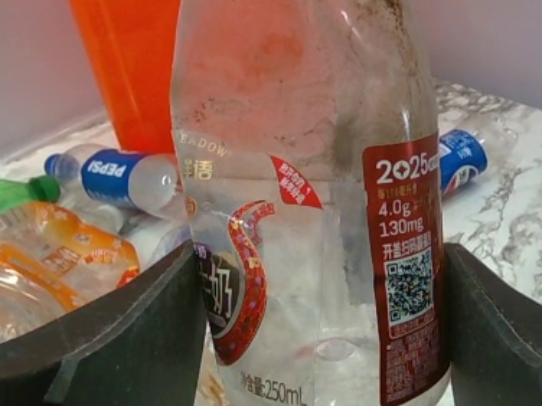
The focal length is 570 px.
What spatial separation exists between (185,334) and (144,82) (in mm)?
470

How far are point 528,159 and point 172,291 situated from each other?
2.045 ft

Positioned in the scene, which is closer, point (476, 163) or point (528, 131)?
point (476, 163)

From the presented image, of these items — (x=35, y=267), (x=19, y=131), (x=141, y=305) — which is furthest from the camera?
(x=19, y=131)

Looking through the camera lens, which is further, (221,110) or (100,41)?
(100,41)

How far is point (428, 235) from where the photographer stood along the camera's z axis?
11.3 centimetres

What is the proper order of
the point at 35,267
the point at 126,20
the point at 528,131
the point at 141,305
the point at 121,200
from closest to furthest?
the point at 141,305 → the point at 35,267 → the point at 126,20 → the point at 121,200 → the point at 528,131

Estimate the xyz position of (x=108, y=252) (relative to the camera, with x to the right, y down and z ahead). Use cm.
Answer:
(-13.8, 4.3, 51.5)

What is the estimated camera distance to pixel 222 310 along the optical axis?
12.5 centimetres

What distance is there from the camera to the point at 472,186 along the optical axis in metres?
0.61

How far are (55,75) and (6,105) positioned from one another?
70 mm

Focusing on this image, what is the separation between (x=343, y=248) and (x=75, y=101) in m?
0.75

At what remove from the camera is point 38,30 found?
720 millimetres

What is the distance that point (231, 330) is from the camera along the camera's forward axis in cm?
12.4

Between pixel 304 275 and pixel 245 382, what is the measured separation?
3.0cm

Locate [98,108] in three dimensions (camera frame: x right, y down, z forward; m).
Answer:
(-0.236, -0.132, 0.818)

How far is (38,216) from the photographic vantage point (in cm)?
51.2

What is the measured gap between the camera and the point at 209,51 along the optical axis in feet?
0.38

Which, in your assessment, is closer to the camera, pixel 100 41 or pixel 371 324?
pixel 371 324

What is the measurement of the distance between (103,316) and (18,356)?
19mm

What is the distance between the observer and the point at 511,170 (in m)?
0.63

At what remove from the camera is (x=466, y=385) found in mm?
112

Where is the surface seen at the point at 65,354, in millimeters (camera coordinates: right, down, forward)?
(-28, 21, 82)
